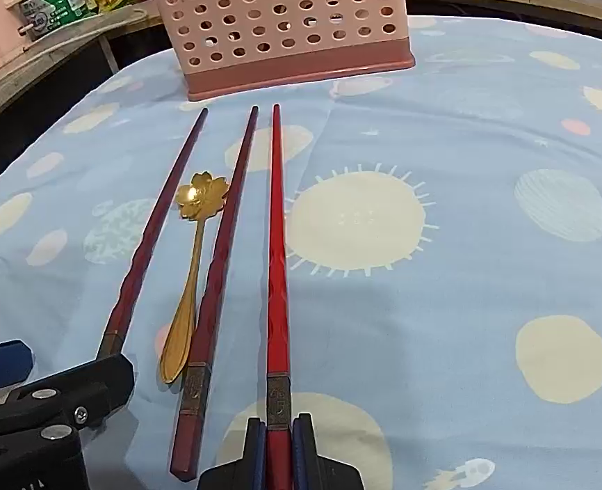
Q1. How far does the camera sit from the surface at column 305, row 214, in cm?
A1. roughly 19.6 cm

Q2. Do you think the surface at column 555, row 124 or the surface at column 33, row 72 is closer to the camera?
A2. the surface at column 555, row 124

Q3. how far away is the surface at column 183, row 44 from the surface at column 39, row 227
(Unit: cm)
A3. roughly 17.9 cm

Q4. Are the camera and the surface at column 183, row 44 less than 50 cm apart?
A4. yes

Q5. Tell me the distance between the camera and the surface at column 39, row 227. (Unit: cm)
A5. roughly 24.8 cm

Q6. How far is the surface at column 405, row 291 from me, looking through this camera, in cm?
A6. roughly 15.4 cm

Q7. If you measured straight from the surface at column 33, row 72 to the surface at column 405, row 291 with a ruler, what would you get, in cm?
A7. roughly 50.5 cm

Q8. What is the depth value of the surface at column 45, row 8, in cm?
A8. roughly 64.3 cm

